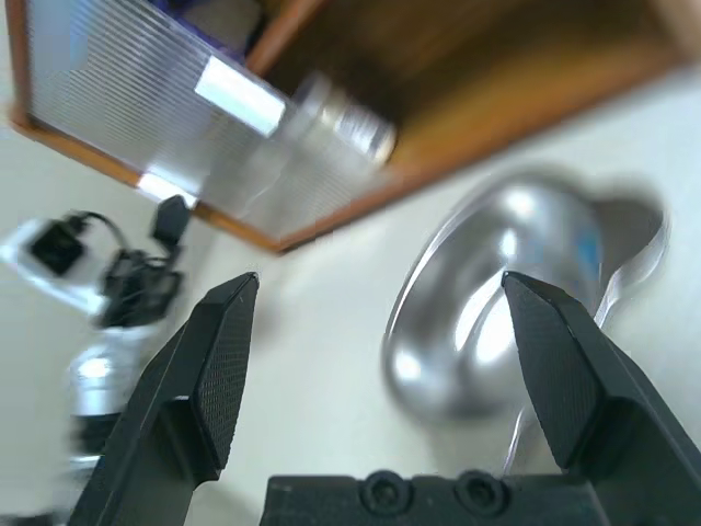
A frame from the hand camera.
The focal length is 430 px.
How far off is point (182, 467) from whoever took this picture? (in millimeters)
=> I'd say 72 millimeters.
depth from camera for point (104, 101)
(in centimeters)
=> Maybe 39.1 centimeters.
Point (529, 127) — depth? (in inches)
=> Somewhere near 11.4 inches.
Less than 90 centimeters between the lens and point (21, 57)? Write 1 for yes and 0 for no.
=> 1
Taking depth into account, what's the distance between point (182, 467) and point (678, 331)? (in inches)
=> 7.8 inches or so.
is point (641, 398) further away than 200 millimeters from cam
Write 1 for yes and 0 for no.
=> 0
